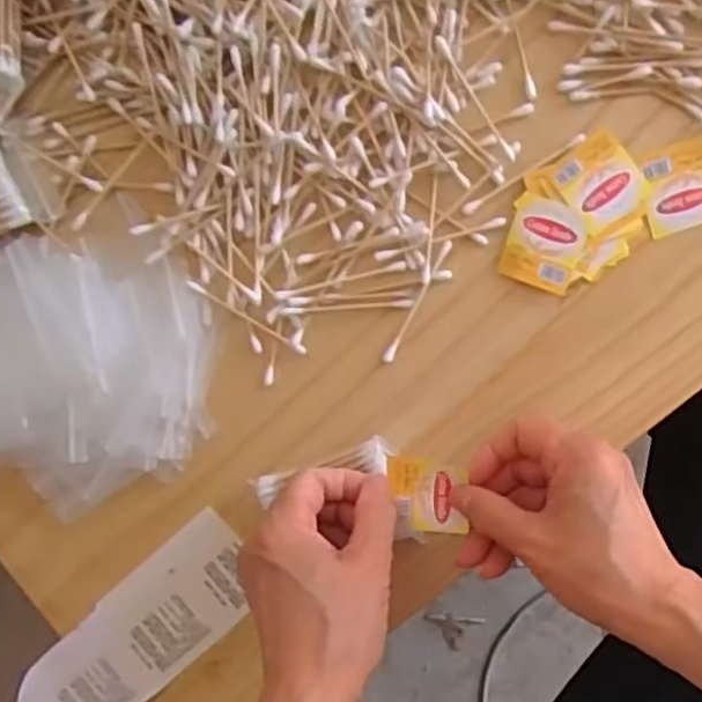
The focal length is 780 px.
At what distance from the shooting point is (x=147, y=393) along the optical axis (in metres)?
0.439

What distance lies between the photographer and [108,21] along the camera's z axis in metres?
0.463

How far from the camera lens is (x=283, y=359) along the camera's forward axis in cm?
44.1

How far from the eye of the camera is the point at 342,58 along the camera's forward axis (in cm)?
42.7

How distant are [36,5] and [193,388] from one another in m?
0.215

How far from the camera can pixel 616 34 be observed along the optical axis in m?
0.407

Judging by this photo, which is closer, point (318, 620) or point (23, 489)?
point (318, 620)

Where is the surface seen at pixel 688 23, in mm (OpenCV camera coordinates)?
(170, -158, 399)

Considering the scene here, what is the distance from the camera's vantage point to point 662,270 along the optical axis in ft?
1.298

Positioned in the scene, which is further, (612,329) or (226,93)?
(226,93)

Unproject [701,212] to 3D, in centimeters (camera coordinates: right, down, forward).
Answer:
(18.1, -6.9, 39.4)

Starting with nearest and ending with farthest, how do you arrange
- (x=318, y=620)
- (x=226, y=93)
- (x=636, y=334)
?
(x=318, y=620), (x=636, y=334), (x=226, y=93)

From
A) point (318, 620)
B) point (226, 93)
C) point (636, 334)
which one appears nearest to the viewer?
point (318, 620)

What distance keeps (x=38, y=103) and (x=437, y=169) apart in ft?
0.716

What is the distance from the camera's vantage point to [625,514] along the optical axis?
320 mm

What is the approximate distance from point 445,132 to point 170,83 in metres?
0.142

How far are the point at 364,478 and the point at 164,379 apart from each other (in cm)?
12.4

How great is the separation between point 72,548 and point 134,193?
0.201 metres

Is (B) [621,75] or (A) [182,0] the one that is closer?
(B) [621,75]

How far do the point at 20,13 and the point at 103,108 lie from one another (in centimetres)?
6.0

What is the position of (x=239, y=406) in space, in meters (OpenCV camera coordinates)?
(-0.058, 0.035, 0.446)

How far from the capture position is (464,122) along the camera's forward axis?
0.424 meters

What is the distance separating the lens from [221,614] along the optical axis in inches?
17.30
